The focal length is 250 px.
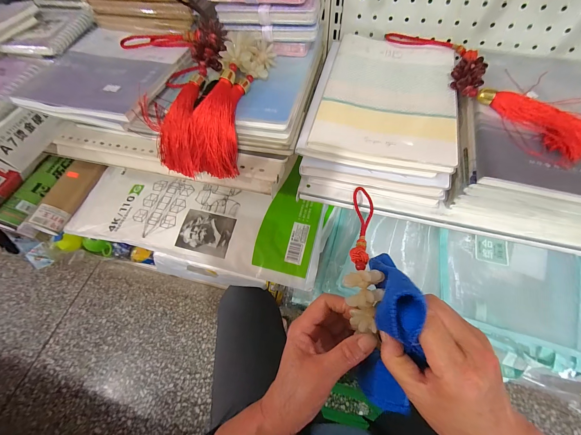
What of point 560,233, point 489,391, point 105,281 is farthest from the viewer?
point 105,281

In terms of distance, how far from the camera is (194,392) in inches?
34.55

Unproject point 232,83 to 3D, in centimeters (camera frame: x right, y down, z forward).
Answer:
(-7.6, -17.6, 32.6)

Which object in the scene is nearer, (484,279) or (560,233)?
(560,233)

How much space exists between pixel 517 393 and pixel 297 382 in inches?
42.09

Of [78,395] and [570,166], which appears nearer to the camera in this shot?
[570,166]

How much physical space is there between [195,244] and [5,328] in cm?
111.7

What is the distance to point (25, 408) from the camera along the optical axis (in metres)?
0.851

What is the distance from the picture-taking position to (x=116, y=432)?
0.824 meters

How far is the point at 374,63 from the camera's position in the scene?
1.474ft

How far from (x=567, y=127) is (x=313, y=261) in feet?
1.295

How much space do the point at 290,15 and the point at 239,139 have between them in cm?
18.2

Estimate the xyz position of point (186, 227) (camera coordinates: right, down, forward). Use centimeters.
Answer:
(-21.2, 2.1, 51.1)

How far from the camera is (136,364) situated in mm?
922

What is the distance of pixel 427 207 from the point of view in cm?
35.2

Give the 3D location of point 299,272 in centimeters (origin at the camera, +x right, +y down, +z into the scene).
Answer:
(1.7, 10.6, 48.5)

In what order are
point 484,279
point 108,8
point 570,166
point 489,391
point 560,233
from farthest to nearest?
point 484,279 > point 108,8 > point 560,233 > point 570,166 > point 489,391

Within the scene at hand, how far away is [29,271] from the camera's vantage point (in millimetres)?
1079

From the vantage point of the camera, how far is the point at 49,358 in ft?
3.053

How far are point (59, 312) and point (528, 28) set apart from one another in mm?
1594

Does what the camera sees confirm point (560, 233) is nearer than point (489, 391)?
No

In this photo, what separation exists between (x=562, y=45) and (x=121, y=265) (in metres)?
1.448

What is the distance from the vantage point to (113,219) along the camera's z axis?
54.6 cm
